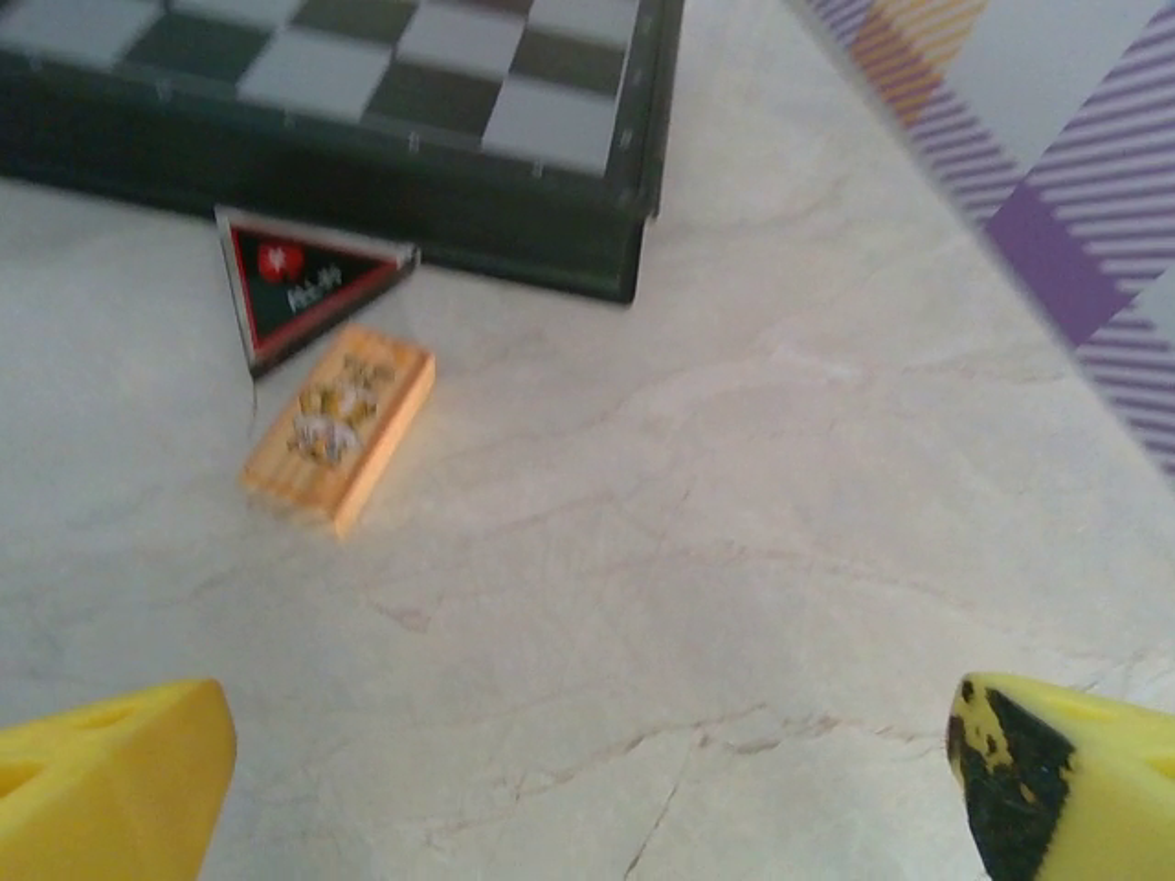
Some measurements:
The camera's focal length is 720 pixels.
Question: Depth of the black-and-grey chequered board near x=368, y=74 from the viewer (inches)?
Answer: 9.5 in

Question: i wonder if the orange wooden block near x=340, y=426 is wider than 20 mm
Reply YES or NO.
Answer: YES

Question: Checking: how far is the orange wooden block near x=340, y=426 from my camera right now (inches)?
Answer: 7.8 in

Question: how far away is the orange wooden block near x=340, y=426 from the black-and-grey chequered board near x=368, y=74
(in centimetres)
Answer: 12.9 cm

